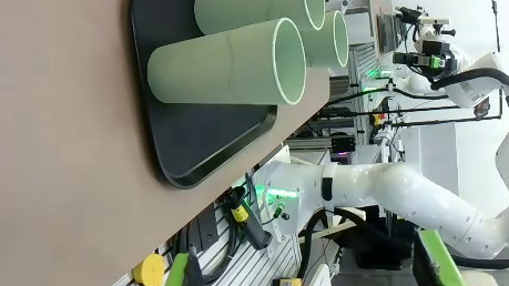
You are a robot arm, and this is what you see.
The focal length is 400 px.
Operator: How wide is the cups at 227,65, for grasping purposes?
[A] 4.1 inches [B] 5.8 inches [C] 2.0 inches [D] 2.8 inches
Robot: D
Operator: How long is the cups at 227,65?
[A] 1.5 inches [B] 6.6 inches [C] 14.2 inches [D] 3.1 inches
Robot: B
